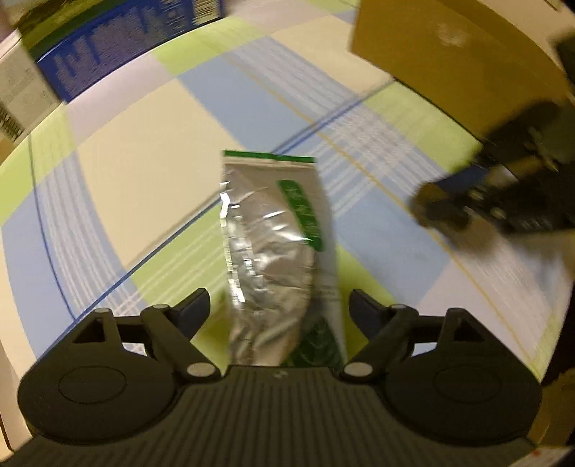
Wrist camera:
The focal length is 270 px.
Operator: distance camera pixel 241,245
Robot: 137 millimetres
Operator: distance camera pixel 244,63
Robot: 275 millimetres
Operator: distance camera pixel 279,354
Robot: 119 millimetres
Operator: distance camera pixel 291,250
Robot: 135 millimetres
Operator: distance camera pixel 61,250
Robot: 186 millimetres
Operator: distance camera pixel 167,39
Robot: 286 millimetres
